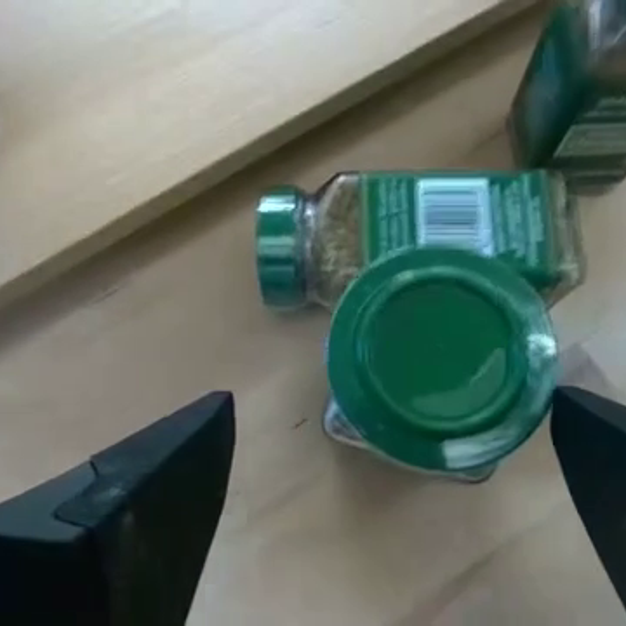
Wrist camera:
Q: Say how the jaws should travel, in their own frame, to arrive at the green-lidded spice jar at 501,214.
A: right 4.4 cm; up 2.5 cm; forward 8.6 cm
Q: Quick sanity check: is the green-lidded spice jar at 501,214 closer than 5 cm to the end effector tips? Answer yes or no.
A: no
